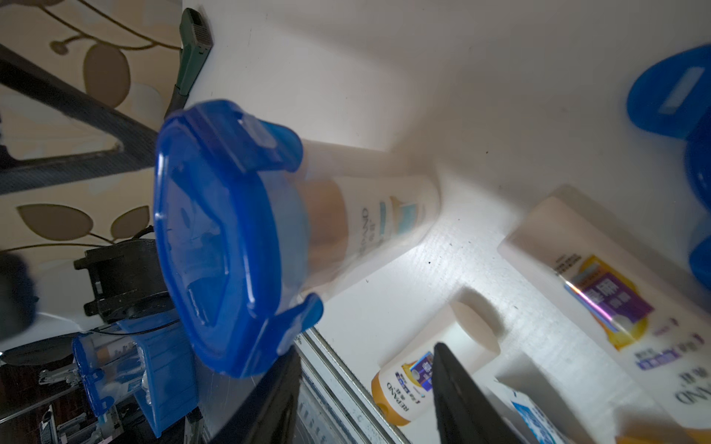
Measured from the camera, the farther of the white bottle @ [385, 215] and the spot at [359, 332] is the spot at [359, 332].
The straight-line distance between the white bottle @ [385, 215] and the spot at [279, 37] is 24 cm.
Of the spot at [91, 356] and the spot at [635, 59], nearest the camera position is the spot at [635, 59].
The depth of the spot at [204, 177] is 7 cm.
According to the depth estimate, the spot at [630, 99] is 11 cm from the camera.
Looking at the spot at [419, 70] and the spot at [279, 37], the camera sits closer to the spot at [419, 70].
